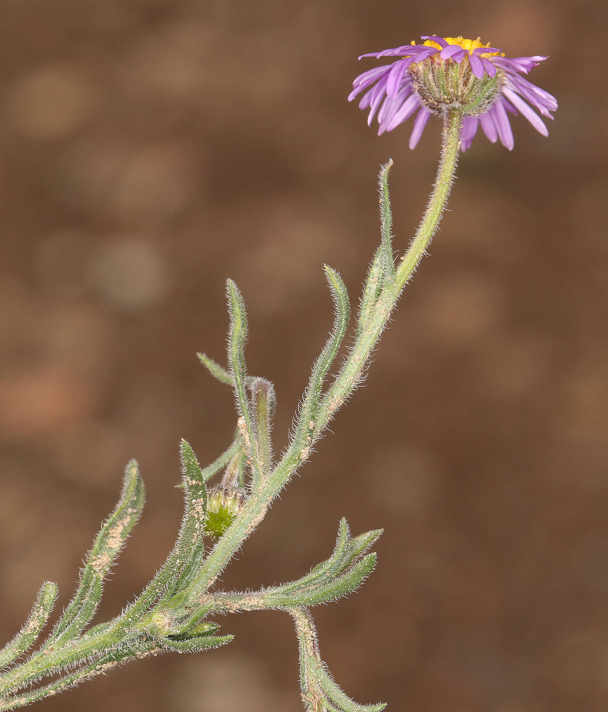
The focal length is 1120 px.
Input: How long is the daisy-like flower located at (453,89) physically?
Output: ~1.9 centimetres
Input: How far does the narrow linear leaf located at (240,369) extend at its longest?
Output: ~1.8 centimetres
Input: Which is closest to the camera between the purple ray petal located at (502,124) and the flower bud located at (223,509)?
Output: the flower bud
